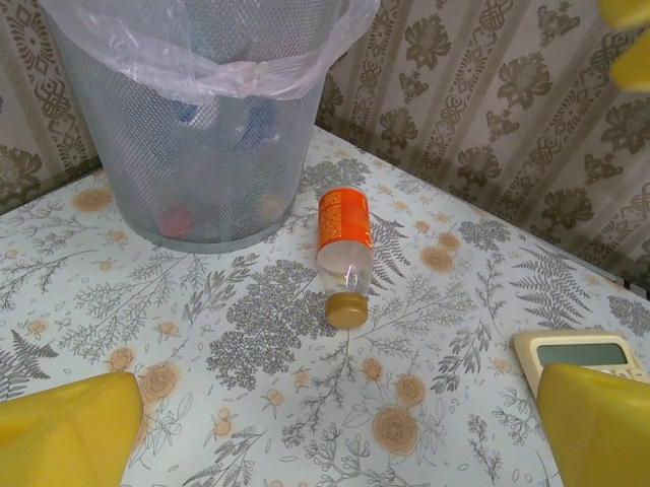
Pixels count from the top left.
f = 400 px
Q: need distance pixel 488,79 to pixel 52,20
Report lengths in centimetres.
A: Approx. 48.9 cm.
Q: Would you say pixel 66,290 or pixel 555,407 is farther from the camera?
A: Pixel 66,290.
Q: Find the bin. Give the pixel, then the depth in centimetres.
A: 203,152, 32.7 cm
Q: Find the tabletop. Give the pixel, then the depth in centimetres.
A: 254,334, 37.2 cm
